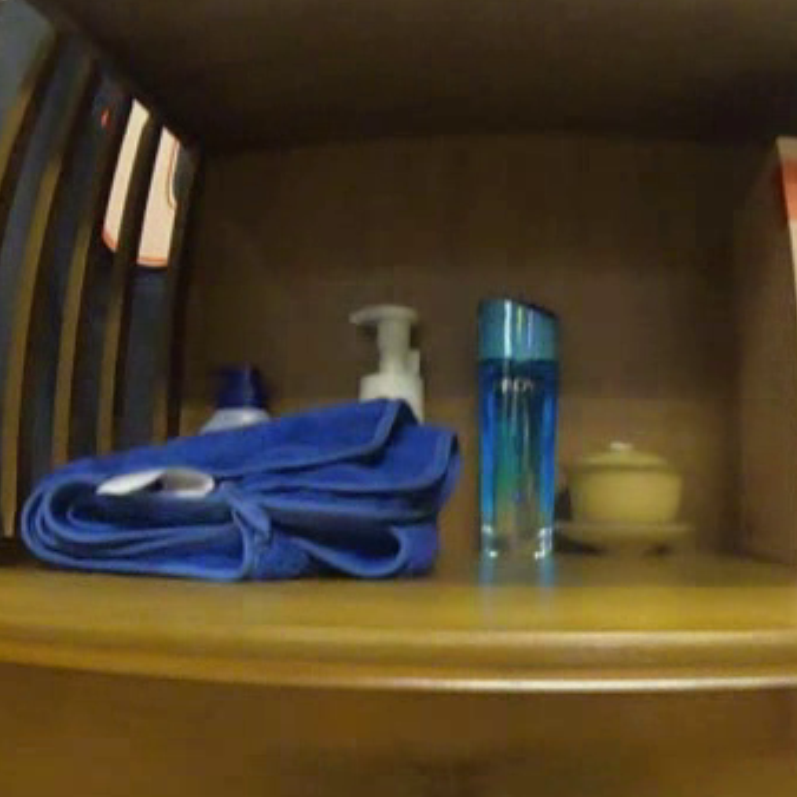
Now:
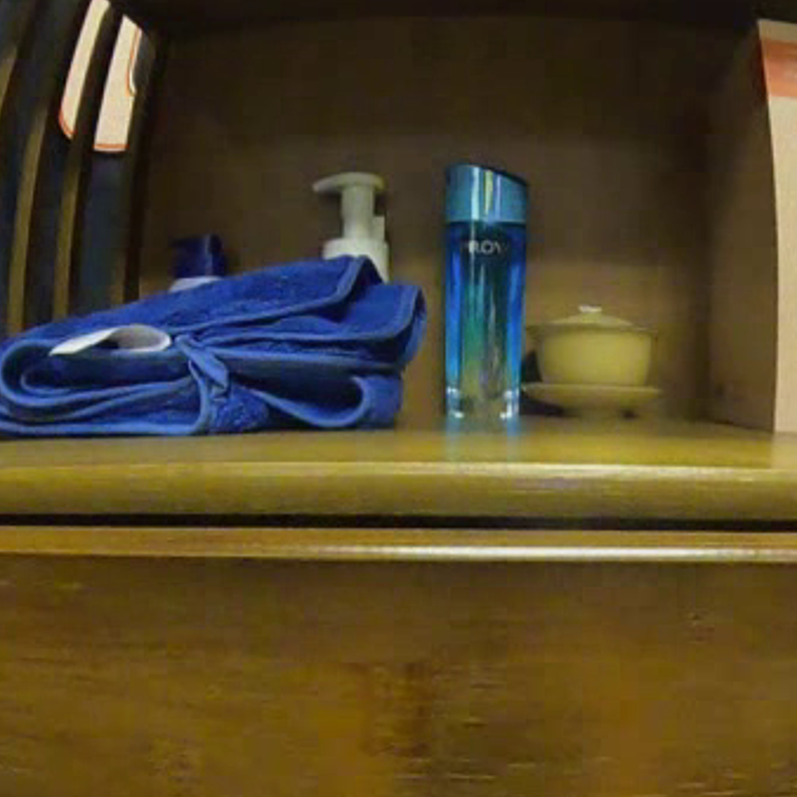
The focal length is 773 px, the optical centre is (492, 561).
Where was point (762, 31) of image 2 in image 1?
[782, 151]
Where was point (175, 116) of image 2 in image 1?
[215, 234]
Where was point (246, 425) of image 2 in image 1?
[287, 573]
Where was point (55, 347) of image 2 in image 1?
[102, 485]
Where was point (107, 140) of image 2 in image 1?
[149, 254]
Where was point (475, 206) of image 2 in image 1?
[507, 342]
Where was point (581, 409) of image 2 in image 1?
[613, 547]
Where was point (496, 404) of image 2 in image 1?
[530, 544]
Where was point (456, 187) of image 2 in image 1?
[489, 323]
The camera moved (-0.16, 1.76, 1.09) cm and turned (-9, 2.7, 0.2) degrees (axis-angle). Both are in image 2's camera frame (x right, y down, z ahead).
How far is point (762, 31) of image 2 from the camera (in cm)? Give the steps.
Same point in image 1: (782, 151)
Lens distortion: too large to triangulate
Estimated depth: about 30.5 cm
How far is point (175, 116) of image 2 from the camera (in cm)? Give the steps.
Same point in image 1: (215, 234)
Lens distortion: too large to triangulate
Estimated depth: about 46.1 cm
